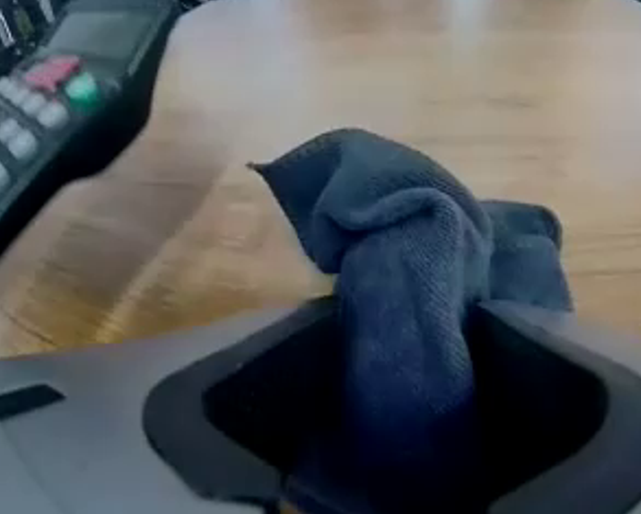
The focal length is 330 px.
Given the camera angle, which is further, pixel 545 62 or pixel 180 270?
pixel 545 62

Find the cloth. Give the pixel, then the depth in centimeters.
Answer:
(408, 259), 9.4 centimeters

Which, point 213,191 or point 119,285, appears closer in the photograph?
point 119,285

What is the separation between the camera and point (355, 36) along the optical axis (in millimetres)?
344

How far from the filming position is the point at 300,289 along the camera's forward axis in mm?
159

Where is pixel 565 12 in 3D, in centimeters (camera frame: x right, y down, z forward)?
(32.7, -31.6, 27.8)

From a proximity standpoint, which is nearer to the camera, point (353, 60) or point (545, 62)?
point (545, 62)

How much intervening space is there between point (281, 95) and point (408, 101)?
0.400 feet

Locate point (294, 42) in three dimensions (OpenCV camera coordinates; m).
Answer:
(-0.047, -0.270, 0.371)

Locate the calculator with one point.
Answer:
(31, 127)

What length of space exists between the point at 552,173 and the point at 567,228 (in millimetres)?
40

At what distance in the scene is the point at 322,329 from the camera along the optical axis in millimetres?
98

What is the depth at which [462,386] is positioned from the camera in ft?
0.277

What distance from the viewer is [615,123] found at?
15.5 centimetres

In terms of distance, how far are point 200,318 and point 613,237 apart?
0.200 m

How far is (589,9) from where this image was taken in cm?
27.0

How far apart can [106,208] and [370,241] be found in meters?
0.221

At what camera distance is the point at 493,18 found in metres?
0.300

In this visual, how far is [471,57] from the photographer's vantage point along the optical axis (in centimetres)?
24.9
